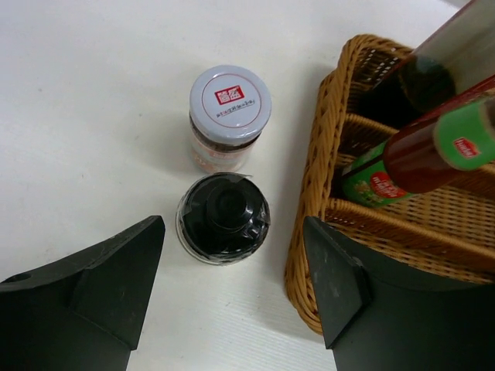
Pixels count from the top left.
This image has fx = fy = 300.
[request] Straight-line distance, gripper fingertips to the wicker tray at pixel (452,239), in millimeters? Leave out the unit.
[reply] 230
